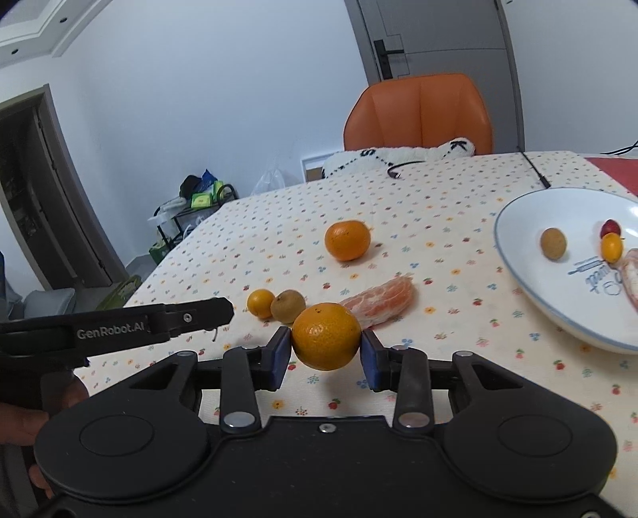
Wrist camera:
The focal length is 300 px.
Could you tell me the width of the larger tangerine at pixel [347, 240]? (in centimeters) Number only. 4.3
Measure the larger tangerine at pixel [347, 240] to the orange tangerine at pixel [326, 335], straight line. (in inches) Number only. 6.2
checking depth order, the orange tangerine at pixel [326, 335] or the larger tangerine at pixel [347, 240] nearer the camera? orange tangerine
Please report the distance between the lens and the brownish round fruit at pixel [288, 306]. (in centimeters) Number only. 22.5
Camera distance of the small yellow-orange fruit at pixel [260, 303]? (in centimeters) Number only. 24.0
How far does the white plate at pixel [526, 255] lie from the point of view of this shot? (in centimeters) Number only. 20.2
